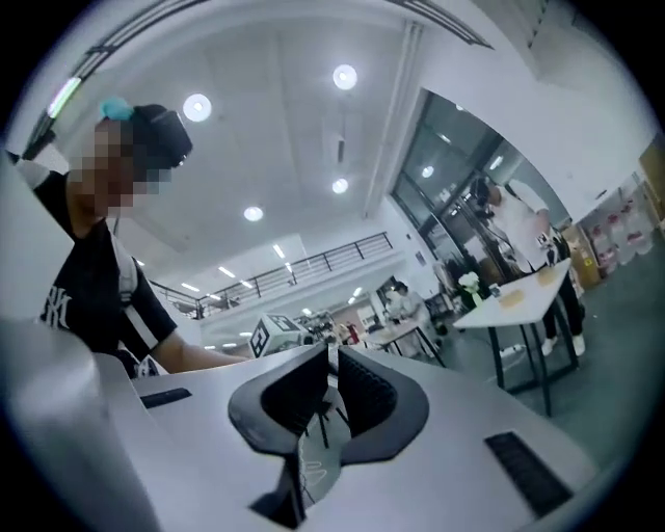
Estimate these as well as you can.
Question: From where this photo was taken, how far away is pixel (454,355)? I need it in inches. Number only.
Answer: 68

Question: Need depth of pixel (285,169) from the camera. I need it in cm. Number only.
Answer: 391

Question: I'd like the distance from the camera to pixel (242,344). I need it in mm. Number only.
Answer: 5526

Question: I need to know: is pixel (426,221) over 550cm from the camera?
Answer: No.

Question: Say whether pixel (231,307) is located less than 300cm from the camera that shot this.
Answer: No.

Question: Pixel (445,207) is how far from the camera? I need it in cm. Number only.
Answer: 334

